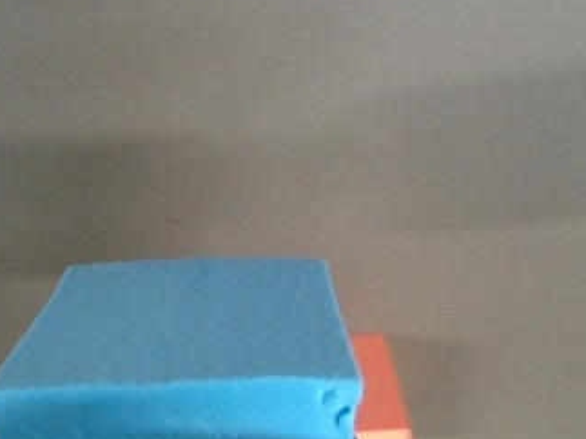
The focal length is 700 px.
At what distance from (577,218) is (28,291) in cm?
25.2

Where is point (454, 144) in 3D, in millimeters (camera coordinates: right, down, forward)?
(67, -32, 297)

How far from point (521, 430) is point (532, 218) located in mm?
131

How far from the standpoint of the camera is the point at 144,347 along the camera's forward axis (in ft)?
0.407

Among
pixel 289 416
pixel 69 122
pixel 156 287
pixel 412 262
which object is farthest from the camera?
pixel 412 262

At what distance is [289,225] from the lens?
31.3 cm

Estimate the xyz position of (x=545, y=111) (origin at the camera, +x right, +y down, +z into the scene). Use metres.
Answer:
(0.103, -0.045, 0.292)

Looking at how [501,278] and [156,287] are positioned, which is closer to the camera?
[156,287]

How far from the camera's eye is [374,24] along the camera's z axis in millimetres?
269

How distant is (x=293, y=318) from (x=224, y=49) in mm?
162

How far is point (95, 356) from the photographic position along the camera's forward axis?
12.1cm

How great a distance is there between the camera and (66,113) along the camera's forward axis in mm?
281

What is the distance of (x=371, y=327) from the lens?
34.6 cm

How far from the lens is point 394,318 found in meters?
0.343

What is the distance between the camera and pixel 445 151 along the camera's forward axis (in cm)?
29.9

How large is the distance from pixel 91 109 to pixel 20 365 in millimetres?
179

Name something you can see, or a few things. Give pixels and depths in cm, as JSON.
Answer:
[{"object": "blue block", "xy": [175, 419], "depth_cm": 11.3}]

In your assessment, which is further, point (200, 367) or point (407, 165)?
point (407, 165)
